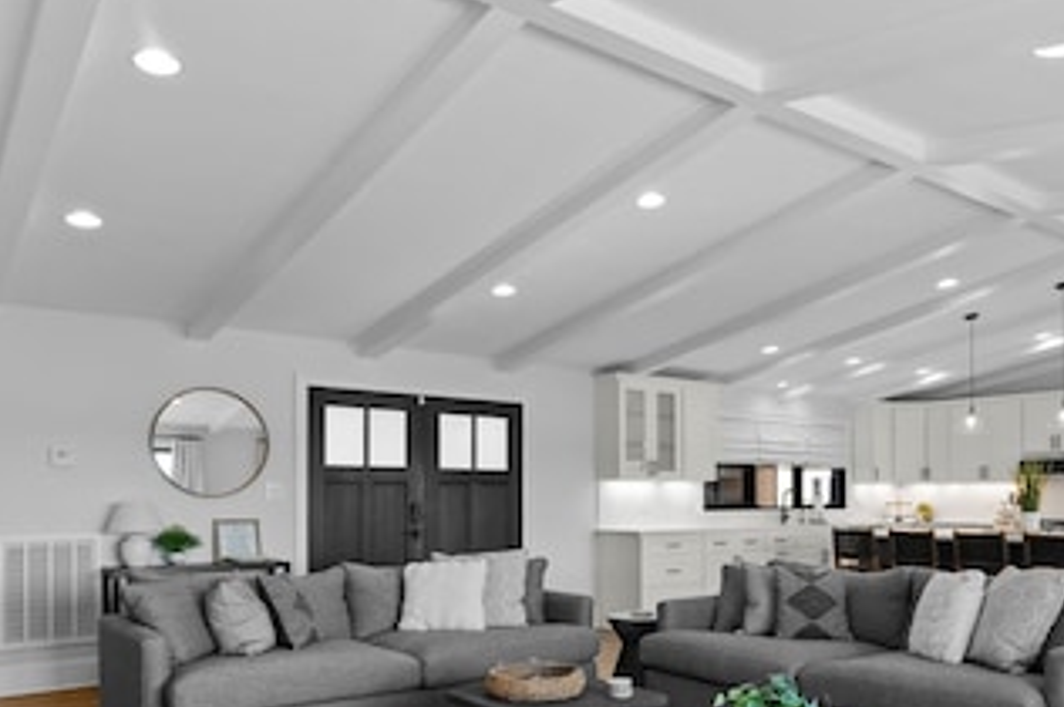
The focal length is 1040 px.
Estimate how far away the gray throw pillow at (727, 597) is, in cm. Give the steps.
Endpoints: (735, 562), (725, 632)
Real span ≈ 36.0 cm
Span in pixels = √((735 − 725)² + (632 − 562)²) = 71 px
Distance from the camera = focal length × real span ÷ span in pixels = 1040 × 36.0 ÷ 71 = 527.3 cm
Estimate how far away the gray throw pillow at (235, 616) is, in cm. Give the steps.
Endpoints: (239, 575), (239, 656)
Real span ≈ 35.1 cm
Span in pixels = 656 − 575 = 81 px
Distance from the camera = focal length × real span ÷ span in pixels = 1040 × 35.1 ÷ 81 = 450.7 cm
